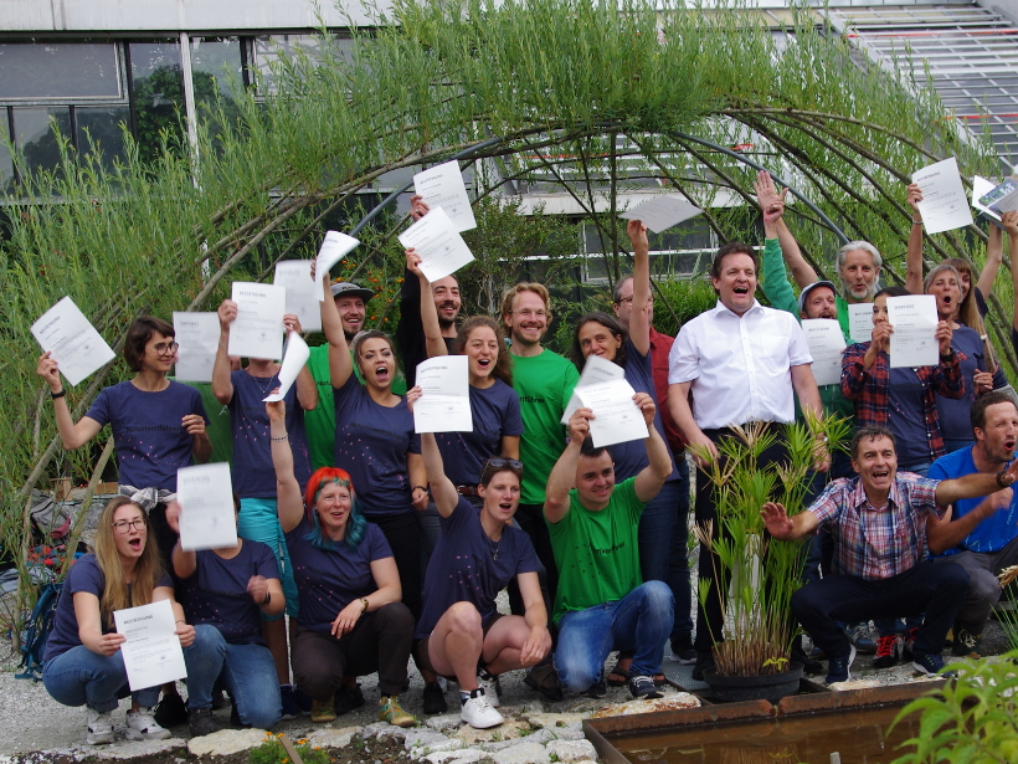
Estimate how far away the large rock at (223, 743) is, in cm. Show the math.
Edge pixels: (187, 742), (266, 739)
Real span ≈ 31.6 cm
Span in pixels = √((266 - 187)² + (742 - 739)²) = 79 px
Focal length ≈ 1270 px
Depth = focal length · real span / span in pixels = 1270 · 31.6 / 79 = 508.0 cm
